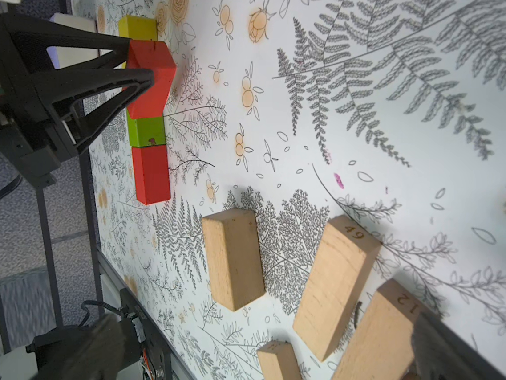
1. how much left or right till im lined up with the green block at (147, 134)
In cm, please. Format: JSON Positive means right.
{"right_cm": -12.4}
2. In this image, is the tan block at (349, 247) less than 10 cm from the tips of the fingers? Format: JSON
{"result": true}
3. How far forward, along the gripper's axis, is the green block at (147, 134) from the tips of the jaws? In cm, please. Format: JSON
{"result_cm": 22.7}
